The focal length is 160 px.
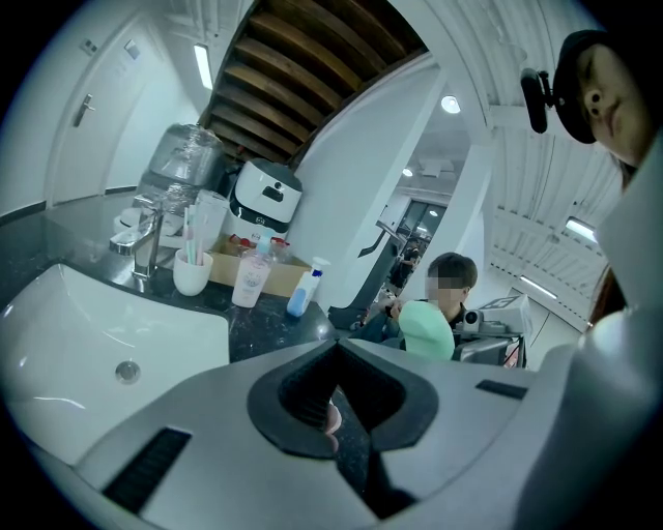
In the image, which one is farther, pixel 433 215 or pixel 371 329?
pixel 433 215

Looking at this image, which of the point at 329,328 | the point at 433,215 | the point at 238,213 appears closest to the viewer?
the point at 329,328

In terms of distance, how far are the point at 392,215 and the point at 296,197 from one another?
5074mm

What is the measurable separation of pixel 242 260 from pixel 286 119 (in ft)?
6.425

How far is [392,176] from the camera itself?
763 millimetres

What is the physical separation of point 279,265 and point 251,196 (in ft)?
2.188

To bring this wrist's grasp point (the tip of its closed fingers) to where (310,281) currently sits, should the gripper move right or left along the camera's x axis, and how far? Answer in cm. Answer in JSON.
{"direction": "left", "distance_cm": 6.8}

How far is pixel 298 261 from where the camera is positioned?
1117 millimetres

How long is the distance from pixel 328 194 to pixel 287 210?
1.249ft

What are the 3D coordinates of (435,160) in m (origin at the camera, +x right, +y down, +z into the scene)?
(2.724, -2.705, 3.322)

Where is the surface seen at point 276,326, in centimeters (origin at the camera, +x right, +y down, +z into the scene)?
(-13.2, 15.0, 33.3)

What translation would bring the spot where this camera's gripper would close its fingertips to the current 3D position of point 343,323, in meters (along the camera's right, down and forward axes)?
(0.082, 0.519, 1.279)

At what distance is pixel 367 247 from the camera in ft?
4.069

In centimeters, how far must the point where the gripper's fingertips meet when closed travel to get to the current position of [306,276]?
29.6

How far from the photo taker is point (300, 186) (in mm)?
1283

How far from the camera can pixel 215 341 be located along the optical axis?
0.715 feet

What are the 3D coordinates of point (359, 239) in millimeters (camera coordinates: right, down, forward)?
(143, -121, 836)

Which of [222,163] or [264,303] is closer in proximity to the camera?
[264,303]

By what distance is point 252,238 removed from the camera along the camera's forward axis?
111.7 centimetres

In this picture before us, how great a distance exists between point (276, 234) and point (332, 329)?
40.91 inches

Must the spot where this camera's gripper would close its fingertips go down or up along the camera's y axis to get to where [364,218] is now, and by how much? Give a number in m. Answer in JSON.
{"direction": "up", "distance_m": 0.279}

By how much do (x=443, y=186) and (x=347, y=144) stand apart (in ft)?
14.334

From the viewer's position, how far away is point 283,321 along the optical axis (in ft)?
1.194

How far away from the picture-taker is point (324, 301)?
90.2 cm

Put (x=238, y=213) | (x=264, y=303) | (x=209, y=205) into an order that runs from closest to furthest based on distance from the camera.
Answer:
(x=264, y=303) → (x=209, y=205) → (x=238, y=213)

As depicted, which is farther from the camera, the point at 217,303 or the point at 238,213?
the point at 238,213

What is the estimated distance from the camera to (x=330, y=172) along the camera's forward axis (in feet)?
4.081
